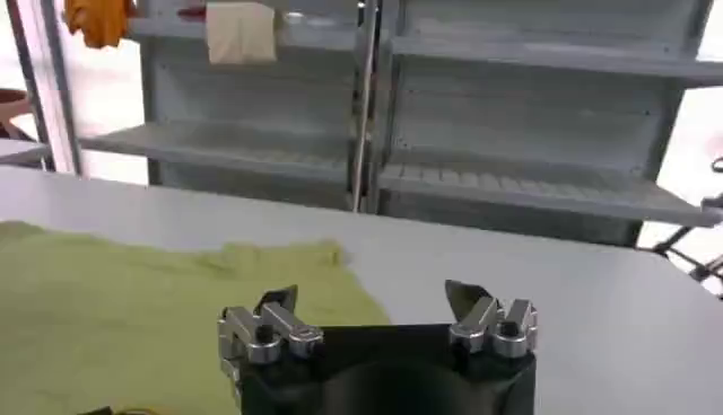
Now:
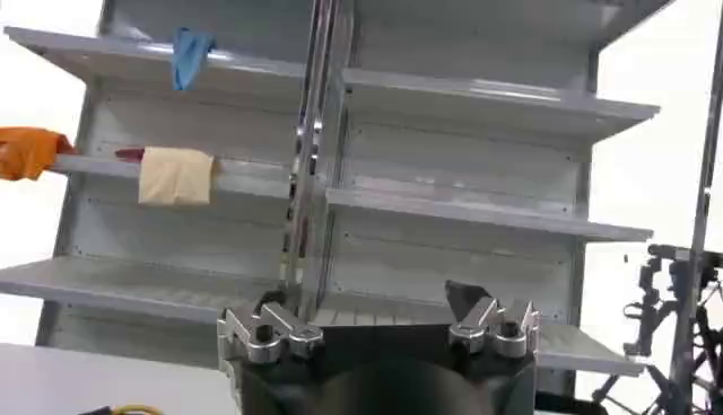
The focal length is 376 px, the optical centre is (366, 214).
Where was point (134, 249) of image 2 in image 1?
[212, 113]
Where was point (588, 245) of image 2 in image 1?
[687, 91]
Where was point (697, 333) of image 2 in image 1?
out of view
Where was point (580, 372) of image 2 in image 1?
[647, 223]
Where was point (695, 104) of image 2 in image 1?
out of view
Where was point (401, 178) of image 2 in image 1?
[473, 22]
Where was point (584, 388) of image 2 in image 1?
[649, 238]
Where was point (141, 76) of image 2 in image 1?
out of view
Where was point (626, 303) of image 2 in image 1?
[717, 158]
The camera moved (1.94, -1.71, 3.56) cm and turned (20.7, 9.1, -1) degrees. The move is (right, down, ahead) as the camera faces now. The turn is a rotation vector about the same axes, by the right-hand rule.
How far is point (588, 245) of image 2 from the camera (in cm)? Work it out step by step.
In image 1: (687, 91)
Lens distortion: small
Without the rotation = (687, 91) rotated by (-20.7, -9.1, 1) degrees = (585, 241)
Parallax in y = 241 - 245 = -4 px, too small to triangulate
Depth: about 135.7 cm
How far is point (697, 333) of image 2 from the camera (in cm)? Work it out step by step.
In image 1: out of view, so can't triangulate
Depth: about 112.5 cm
